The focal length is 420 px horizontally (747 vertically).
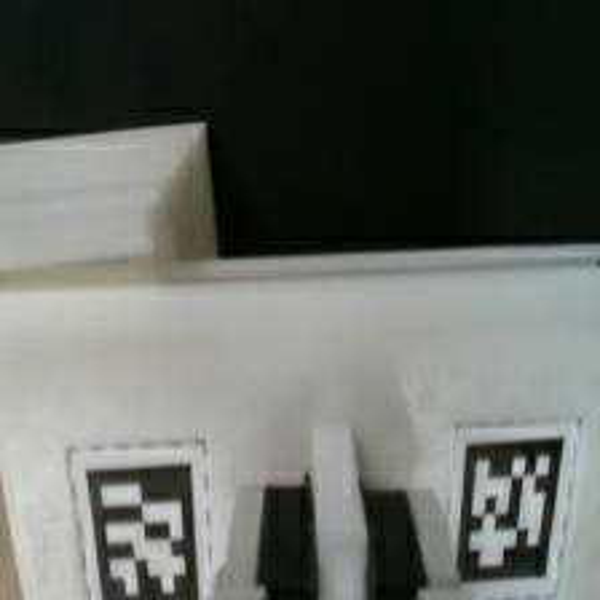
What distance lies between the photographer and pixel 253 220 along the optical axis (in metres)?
0.130

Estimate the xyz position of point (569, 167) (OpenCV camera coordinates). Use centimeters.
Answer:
(8.1, -2.2, 12.9)

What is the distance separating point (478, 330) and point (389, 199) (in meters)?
0.038

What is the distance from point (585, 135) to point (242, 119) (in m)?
0.103

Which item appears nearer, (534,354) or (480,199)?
(534,354)

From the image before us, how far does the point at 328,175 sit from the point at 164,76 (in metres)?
0.050

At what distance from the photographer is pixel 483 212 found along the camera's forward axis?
0.432ft

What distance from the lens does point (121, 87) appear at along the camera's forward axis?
4.78 inches

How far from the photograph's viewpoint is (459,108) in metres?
0.125

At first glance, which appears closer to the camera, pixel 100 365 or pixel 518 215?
pixel 100 365

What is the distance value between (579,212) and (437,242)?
4.4cm

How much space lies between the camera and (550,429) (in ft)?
0.364

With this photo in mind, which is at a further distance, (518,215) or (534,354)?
(518,215)

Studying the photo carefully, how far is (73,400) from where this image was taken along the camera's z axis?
10.4 centimetres

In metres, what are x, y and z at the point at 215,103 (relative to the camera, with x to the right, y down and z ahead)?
(-0.026, -0.031, 0.123)

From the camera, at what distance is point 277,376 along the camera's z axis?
10.5 cm

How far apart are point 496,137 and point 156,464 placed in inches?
4.32

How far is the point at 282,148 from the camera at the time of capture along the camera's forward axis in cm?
12.6

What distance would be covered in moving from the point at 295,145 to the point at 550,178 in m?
0.078

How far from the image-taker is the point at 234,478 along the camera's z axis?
4.37 inches

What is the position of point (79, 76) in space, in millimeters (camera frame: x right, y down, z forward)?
(-64, -35, 120)
